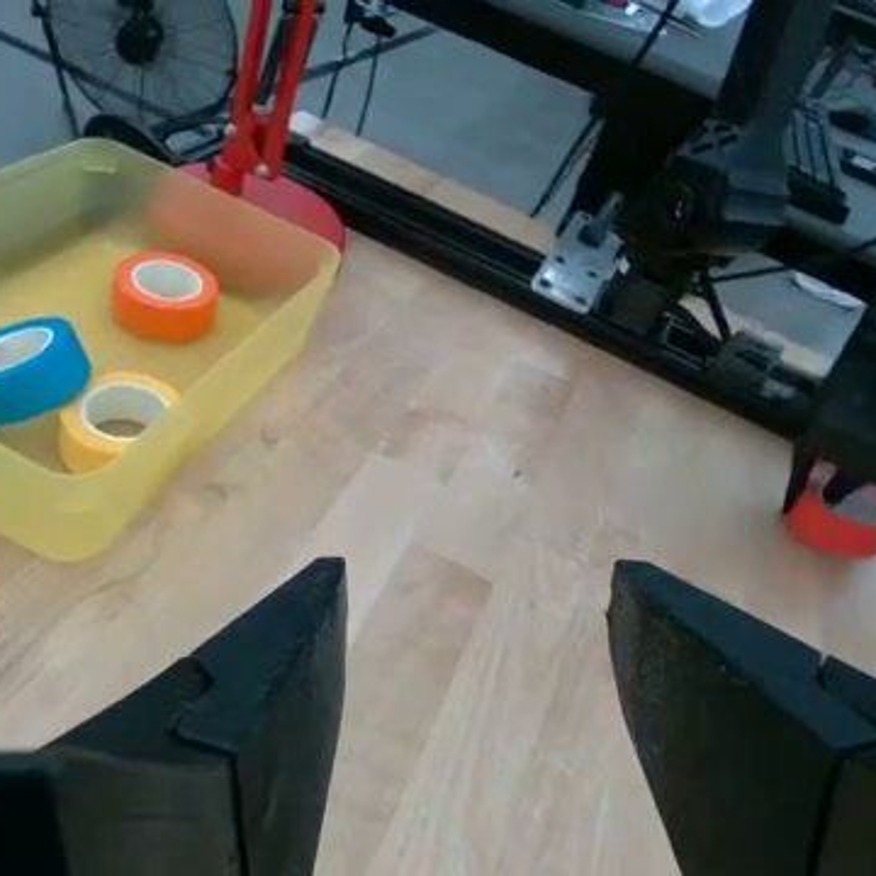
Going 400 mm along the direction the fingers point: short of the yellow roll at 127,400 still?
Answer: No.
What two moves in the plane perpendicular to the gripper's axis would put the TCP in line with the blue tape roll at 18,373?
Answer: 190 mm left / 38 mm down.
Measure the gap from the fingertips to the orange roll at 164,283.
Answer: 428 mm.
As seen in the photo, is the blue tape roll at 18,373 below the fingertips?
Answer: No.
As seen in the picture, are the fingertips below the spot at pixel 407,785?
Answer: No.
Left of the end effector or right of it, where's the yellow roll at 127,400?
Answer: Left.
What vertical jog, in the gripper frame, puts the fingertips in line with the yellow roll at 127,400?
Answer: 61 mm down.
